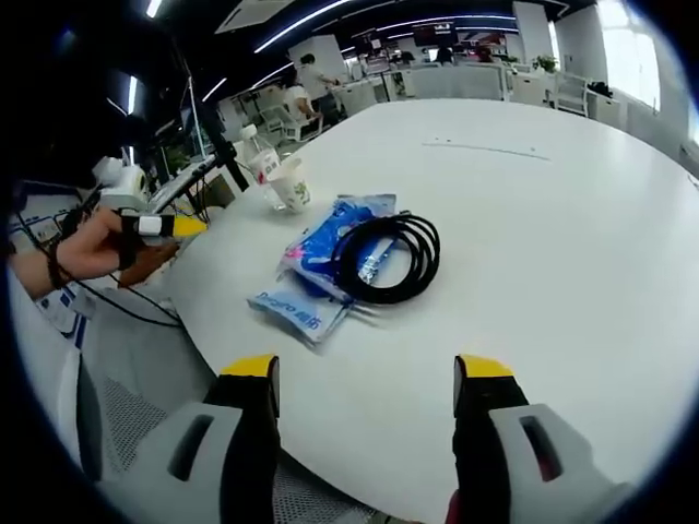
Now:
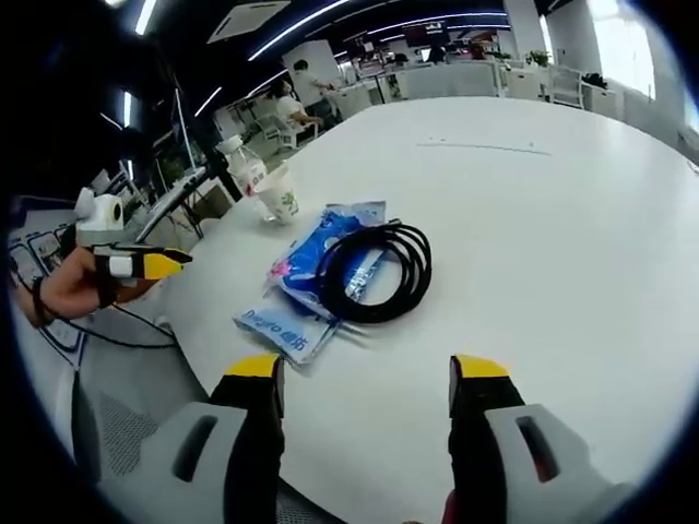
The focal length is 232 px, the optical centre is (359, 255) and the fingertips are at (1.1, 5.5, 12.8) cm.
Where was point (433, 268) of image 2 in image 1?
[441, 258]
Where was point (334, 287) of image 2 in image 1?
[348, 271]
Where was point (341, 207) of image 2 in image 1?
[353, 198]
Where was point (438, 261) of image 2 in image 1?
[445, 253]
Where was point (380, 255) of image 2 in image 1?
[391, 244]
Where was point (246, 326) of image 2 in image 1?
[260, 306]
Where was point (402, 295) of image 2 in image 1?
[411, 280]
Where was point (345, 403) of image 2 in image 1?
[357, 380]
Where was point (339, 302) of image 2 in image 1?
[352, 285]
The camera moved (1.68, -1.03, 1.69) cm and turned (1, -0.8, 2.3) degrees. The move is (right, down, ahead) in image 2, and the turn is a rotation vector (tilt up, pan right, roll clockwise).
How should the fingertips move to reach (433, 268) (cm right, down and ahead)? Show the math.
In image 1: (441, 258)
Lens distortion: too large to triangulate
Depth by eye: about 22.6 cm
Right of the camera: about 7.5 cm
Down from the camera: about 1.3 cm
Offset = (right, down, depth) - fingertips = (7.5, 1.3, 22.6) - (1.1, 5.5, 12.8) = (6.4, -4.2, 9.8) cm
Between the fingers? no
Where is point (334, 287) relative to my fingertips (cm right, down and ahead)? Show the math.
In image 1: (348, 271)
Lens distortion: small
Corrected for the turn = (348, 271) rotated by (-1, 0.8, -2.3) degrees = (352, 275)
Shift in x = 352 - 334 = 18 px
Pixels from centre = 352 - 359 = -7 px
Depth = (focal length * move right - pixels from centre * move ahead) / shift = (232 * 1.68 - (-7) * 1.69) / 18 = (389.76 - (-11.83)) / 18 = 401.59 / 18 = 22.3 cm
Right of the camera = (x - centre x) * depth / focal length = (334 - 359) * 22.3 / 232 = -2.4 cm
Down from the camera = (y - centre y) * depth / focal length = (287 - 255) * 22.3 / 232 = 3.1 cm
Offset = (right, down, depth) - fingertips = (-2.4, 3.1, 22.3) - (1.1, 5.5, 12.8) = (-3.5, -2.4, 9.5) cm
Between the fingers? no
